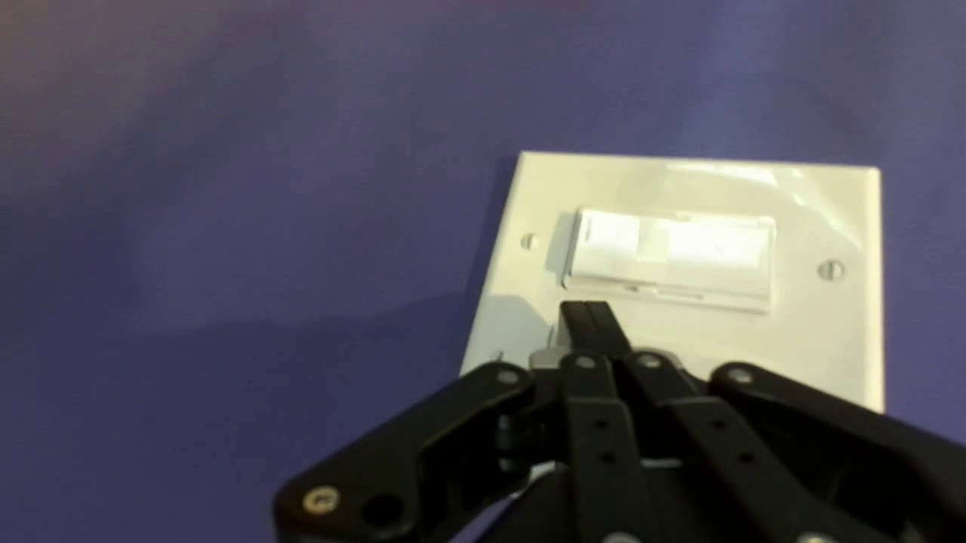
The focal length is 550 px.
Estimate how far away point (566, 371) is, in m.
0.12
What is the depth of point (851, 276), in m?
0.17
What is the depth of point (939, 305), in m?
0.18
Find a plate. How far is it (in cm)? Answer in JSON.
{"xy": [822, 332], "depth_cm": 16.8}
